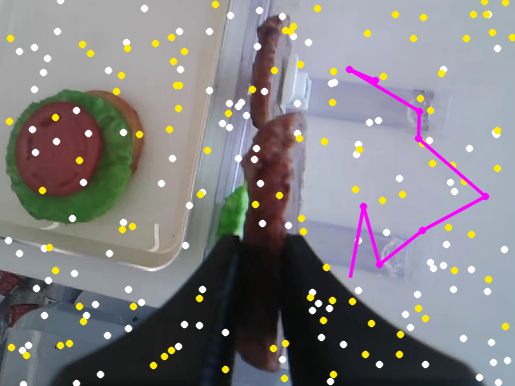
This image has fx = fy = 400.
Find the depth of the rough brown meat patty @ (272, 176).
11.0 centimeters.
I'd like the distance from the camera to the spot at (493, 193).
32.3 centimeters.
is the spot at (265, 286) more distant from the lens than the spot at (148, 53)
No.
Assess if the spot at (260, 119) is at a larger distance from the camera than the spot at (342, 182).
No.
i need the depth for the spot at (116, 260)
35.5 centimeters.
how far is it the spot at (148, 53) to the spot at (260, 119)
16.0 centimeters.
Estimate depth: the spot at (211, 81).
36.0 centimeters.
